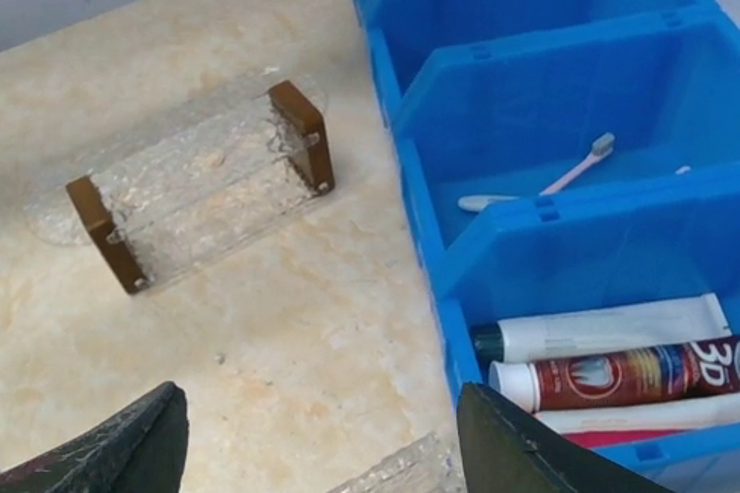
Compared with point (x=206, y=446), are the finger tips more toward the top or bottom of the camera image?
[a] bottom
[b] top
b
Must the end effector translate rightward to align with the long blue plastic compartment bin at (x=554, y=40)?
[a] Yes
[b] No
a
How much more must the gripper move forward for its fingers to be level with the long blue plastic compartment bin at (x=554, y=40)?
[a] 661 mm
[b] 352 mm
b
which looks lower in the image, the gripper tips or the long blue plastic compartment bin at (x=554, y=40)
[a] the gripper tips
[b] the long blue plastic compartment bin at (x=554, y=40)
a
